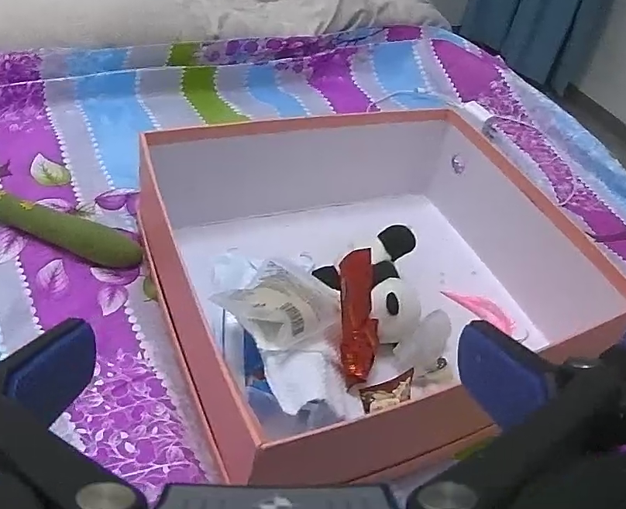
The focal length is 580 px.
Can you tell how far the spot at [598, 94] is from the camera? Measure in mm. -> 2237mm
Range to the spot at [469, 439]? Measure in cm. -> 40.3cm
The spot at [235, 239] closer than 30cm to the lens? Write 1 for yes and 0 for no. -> 0
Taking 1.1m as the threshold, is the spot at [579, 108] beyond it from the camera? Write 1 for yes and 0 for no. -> 1
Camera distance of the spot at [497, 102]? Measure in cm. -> 84.2cm
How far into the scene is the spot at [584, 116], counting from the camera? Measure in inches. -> 89.0in
